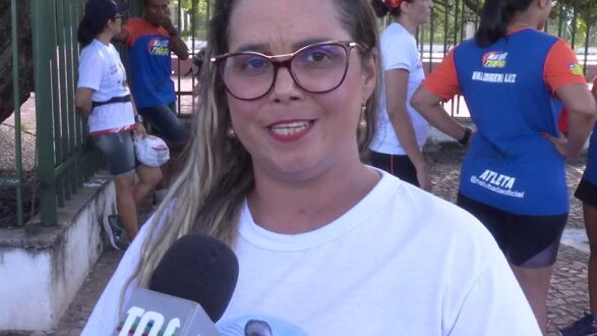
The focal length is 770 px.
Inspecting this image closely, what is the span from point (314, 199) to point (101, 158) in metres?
4.96

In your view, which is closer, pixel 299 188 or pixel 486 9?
pixel 299 188

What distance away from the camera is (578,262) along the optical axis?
19.1ft

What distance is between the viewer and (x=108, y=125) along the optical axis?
528 cm

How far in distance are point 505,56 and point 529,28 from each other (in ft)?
0.57

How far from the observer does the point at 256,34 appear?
1496mm

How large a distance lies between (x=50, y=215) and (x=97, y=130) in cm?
104

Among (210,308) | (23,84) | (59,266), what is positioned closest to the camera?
(210,308)

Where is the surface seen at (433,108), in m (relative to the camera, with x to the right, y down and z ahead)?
(0.67, -0.30, 3.83)

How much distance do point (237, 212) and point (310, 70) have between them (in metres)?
0.36

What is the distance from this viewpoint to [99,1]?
203 inches

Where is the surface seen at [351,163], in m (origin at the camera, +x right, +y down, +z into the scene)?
(0.11, -0.01, 1.61)

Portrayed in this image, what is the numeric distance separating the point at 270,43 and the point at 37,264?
10.4 ft

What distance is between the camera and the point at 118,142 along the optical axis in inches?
211

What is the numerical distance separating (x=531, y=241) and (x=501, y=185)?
0.27m

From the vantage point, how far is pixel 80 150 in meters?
5.35

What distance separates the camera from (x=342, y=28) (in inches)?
60.5

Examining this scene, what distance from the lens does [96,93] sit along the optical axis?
5.24 meters

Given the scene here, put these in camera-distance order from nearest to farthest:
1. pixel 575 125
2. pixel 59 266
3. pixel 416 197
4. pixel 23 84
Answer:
1. pixel 416 197
2. pixel 575 125
3. pixel 59 266
4. pixel 23 84

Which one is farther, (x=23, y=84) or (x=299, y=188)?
(x=23, y=84)

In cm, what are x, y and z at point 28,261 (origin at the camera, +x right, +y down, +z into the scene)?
(-149, 51, 420)

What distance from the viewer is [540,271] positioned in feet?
11.1

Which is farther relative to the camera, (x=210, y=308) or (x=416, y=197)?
(x=416, y=197)
